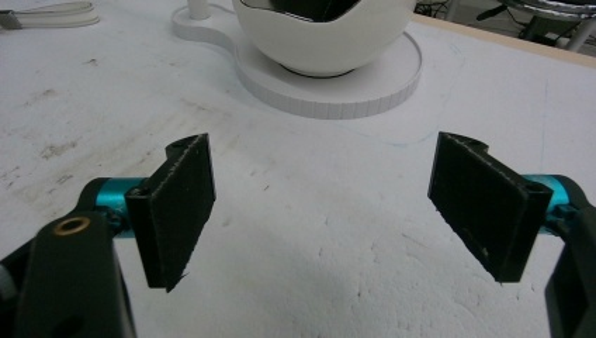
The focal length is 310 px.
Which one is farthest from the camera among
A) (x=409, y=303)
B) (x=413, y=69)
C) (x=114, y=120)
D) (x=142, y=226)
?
(x=413, y=69)

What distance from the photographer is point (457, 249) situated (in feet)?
0.535

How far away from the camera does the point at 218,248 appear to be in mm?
162

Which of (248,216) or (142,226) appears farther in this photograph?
(248,216)

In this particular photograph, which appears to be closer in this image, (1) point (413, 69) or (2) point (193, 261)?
(2) point (193, 261)

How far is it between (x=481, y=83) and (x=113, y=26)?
37.3 cm

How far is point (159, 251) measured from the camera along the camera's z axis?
7.4cm

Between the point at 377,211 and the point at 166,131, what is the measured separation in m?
0.155

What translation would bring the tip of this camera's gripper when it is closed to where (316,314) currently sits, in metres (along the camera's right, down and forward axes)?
(0.000, 0.061, 0.029)

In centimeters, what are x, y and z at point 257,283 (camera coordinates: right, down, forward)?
(-1.9, 5.7, 15.0)

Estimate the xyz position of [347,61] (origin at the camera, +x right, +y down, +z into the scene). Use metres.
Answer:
(0.035, -0.074, 0.211)

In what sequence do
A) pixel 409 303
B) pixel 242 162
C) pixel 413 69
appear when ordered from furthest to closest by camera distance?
pixel 413 69 > pixel 242 162 > pixel 409 303

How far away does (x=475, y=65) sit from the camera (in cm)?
28.5

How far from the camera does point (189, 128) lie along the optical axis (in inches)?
8.73

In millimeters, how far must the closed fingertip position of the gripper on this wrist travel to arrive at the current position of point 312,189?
76

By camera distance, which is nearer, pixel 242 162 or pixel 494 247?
pixel 494 247

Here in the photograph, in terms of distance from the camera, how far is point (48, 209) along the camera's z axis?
176 mm

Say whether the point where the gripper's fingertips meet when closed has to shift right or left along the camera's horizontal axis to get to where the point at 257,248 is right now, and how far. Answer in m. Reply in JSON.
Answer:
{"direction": "left", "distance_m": 0.030}

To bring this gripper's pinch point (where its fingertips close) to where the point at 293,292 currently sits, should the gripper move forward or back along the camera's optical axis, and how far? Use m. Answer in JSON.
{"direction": "forward", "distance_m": 0.035}

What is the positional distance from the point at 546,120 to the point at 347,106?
0.513 ft

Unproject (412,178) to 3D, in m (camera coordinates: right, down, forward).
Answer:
(0.073, 0.006, 0.195)

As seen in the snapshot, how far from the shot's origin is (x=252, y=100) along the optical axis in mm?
244

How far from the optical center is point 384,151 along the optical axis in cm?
21.0

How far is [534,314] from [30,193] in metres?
0.281

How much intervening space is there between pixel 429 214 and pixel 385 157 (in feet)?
0.159

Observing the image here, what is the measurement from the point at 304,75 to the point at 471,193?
17.8 centimetres

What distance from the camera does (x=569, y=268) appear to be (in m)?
0.064
